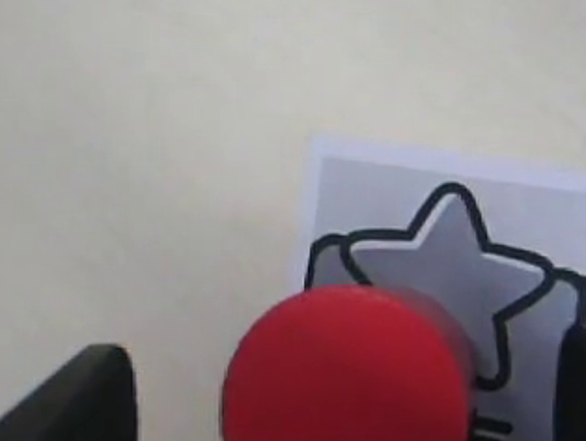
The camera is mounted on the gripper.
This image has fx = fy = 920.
point <549, 73> z distance from camera: 175 millimeters
less depth (point <116, 14> vs point <366, 299>): point <366, 299>
depth order point <161, 88> vs point <458, 395> - farther: point <161, 88>
